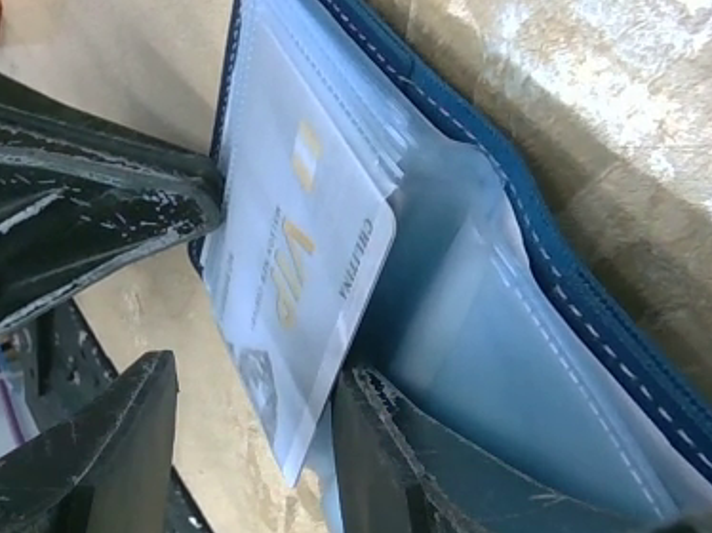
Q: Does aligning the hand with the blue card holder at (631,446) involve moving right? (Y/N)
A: Y
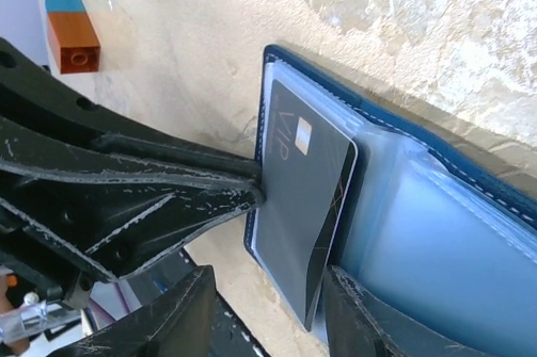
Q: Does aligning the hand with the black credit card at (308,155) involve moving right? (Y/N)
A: Y
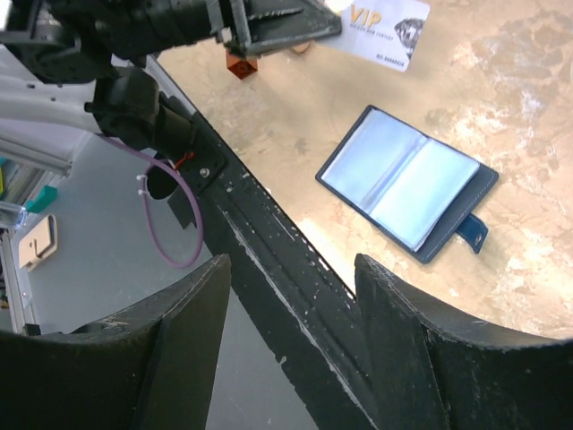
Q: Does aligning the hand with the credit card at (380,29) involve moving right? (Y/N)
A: Y
